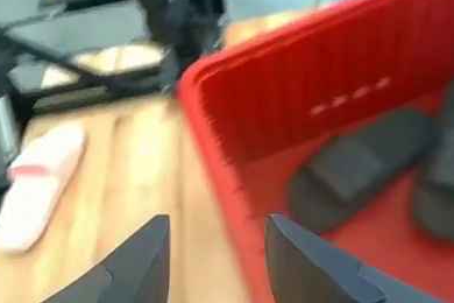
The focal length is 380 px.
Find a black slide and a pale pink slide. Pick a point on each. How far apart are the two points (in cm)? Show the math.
Black slide: at (364, 157), depth ≈ 47.4 cm
Pale pink slide: at (43, 167), depth ≈ 63.0 cm
Gap in the image plane ≈ 46.6 cm
Depth gap = 63.0 − 47.4 = 15.6 cm
Straight-line distance = √(gap in the image plane² + depth gap²) = √(46.6² + 15.6²) = 49.1 cm
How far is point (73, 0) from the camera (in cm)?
95.2
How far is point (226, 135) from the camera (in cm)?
50.8
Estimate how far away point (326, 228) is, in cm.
47.4
